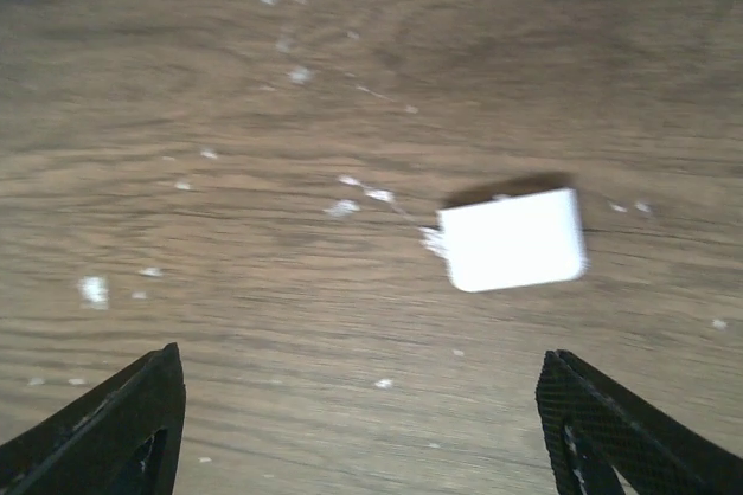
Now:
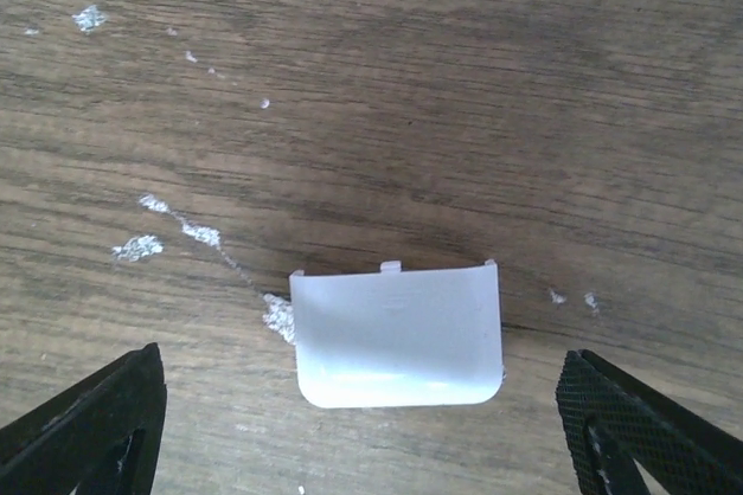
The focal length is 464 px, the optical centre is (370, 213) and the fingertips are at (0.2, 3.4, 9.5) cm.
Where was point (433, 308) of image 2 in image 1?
[532, 219]
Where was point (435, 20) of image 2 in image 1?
[514, 40]
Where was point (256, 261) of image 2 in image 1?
[415, 207]
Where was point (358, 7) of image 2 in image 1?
[463, 41]
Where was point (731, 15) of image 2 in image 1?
[722, 2]
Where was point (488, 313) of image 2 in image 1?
[570, 219]
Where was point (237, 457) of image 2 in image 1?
[416, 336]
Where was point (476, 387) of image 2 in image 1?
[567, 269]
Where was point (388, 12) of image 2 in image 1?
[482, 41]
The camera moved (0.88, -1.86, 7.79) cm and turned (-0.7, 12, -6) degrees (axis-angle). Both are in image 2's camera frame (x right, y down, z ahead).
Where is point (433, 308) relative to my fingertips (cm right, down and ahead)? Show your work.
Match in image 1: (532, 219)
Lens distortion: small
Corrected for the turn = (532, 219) rotated by (0.7, -12, 6) degrees = (428, 224)
Parallax in y = 224 − 308 = -84 px
Pixels from centre = 224 − 213 = 11 px
Depth = (focal length × move down − pixels from centre × move ahead) / parallax = (464 × (-1.86) − 11 × 7.79) / (-84) = (-863.04 − 85.69) / (-84) = -948.73 / (-84) = 11.3 cm
Right of the camera = (x − centre x) × depth / focal length = (433 − 370) × 11.3 / 464 = 1.5 cm
Down from the camera = (y − centre y) × depth / focal length = (308 − 213) × 11.3 / 464 = 2.3 cm
From the fingertips = (right, down, depth) − fingertips = (1.5, 2.3, 11.3) − (0.2, 3.4, 9.5) = (1.3, -1.1, 1.8) cm
Would the fingertips close on that exact spot? no
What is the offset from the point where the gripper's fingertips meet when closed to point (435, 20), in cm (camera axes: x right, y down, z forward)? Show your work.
Match in image 1: (514, 40)
Lens distortion: small
Corrected for the turn = (514, 40) rotated by (0.7, -12, 6) degrees = (430, 52)
Parallax in y = 52 − 20 = 32 px
Pixels from centre = 52 − 213 = -161 px
Depth = (focal length × move down − pixels from centre × move ahead) / parallax = (464 × (-1.86) − (-161) × 7.79) / 32 = (-863.04 − (-1254.19)) / 32 = 391.15 / 32 = 12.2 cm
Right of the camera = (x − centre x) × depth / focal length = (435 − 370) × 12.2 / 464 = 1.7 cm
Down from the camera = (y − centre y) × depth / focal length = (20 − 213) × 12.2 / 464 = -5.1 cm
From the fingertips = (right, down, depth) − fingertips = (1.7, -5.1, 12.2) − (0.2, 3.4, 9.5) = (1.5, -8.5, 2.7) cm
Would the fingertips close on that exact spot? no
